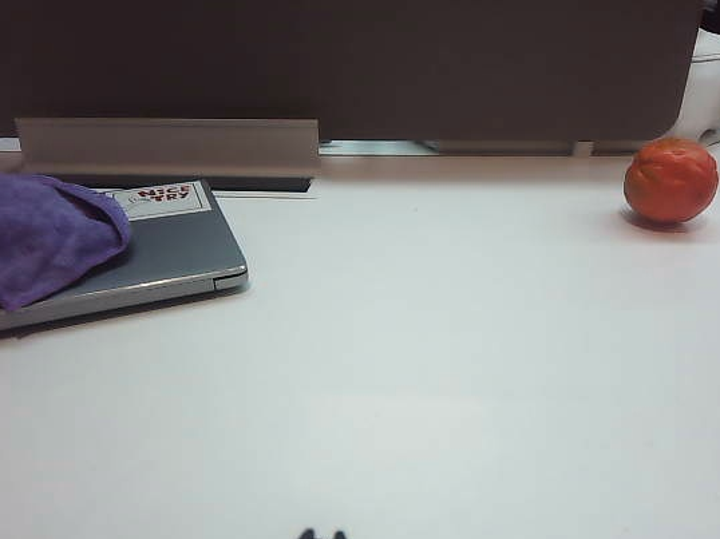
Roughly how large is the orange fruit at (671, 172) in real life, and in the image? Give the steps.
True span ≈ 7.4 cm
Edges: (671, 138), (671, 222)
Apparent span = 222 - 138 = 84 px
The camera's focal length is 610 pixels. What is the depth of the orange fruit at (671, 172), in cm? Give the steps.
Depth = focal length × true span / apparent span = 610 × 7.4 / 84 = 53.7 cm
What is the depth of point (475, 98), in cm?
71.1
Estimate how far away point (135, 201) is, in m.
0.58
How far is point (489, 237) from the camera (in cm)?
54.9
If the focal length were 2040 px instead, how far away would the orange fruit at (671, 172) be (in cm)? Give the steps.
Depth = focal length × true span / apparent span = 2040 × 7.4 / 84 = 179.7 cm
